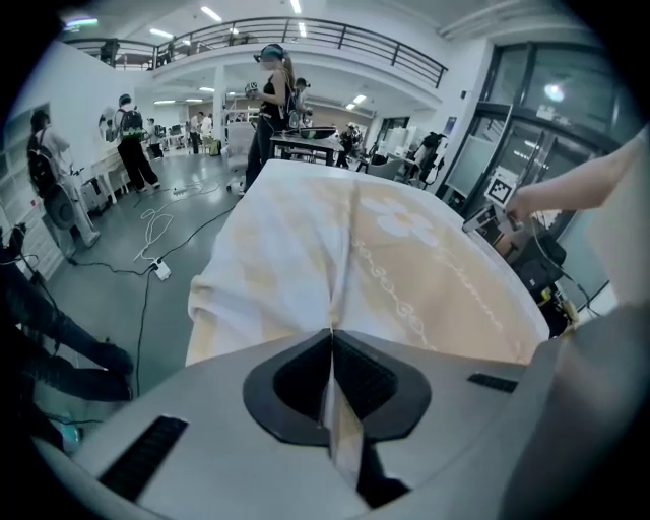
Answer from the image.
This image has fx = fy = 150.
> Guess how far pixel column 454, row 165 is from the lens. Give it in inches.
About 96.3 in from the camera.
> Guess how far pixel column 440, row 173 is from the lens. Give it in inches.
About 104.1 in from the camera.
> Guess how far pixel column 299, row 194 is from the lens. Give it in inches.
About 11.2 in from the camera.
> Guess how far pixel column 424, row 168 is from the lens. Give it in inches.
About 104.0 in from the camera.
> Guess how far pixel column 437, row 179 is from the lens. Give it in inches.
About 108.4 in from the camera.
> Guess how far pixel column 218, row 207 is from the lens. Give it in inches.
About 55.4 in from the camera.
